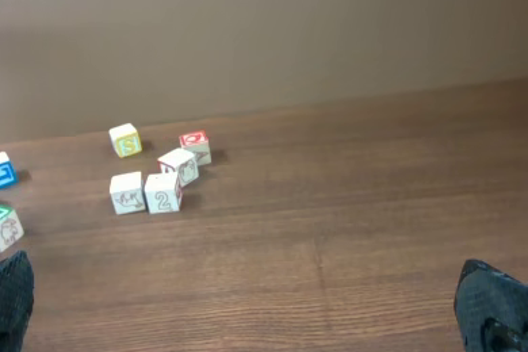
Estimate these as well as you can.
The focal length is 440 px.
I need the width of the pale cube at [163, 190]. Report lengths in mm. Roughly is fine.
35 mm
